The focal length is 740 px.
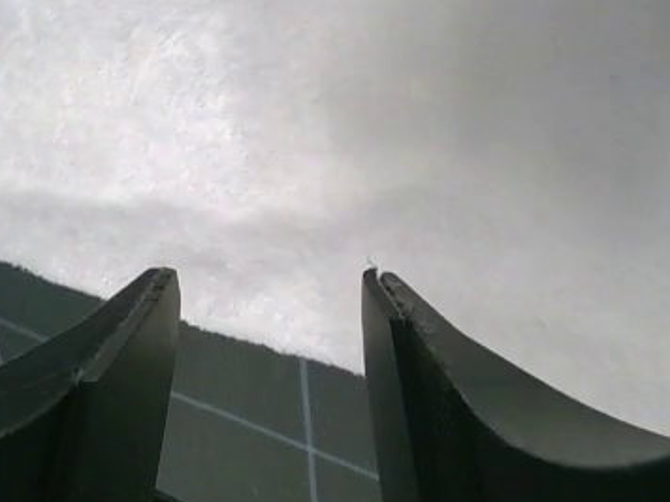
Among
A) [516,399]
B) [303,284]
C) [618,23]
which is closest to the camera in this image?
[516,399]

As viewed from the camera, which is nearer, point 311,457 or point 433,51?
point 433,51

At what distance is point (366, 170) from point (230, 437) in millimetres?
173

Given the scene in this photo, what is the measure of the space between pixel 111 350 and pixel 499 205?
0.12 meters

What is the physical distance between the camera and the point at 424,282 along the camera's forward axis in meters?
0.21

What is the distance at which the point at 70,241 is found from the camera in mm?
270

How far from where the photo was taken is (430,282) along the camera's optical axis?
207 mm

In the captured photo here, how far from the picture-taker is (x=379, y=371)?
14.2 cm

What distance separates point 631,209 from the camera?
0.564 ft

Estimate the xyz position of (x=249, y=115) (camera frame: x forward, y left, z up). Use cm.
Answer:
(20.7, 2.5, 3.9)

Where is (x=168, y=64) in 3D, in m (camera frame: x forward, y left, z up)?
(0.214, 0.050, 0.056)

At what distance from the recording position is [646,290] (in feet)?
0.58

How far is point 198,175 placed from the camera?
0.741 feet

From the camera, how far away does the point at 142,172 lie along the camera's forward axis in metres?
0.24

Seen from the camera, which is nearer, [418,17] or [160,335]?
[160,335]

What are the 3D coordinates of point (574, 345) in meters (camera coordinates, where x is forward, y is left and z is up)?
(0.192, -0.060, -0.023)

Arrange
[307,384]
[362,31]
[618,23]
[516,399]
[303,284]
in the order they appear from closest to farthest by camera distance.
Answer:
[516,399], [618,23], [362,31], [303,284], [307,384]

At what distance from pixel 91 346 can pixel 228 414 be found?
0.759 ft

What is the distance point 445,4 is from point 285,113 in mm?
55

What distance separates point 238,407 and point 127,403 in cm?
21.7

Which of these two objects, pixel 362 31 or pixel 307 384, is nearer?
pixel 362 31

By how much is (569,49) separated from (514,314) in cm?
7.1

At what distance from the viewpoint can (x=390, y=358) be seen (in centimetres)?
12.3
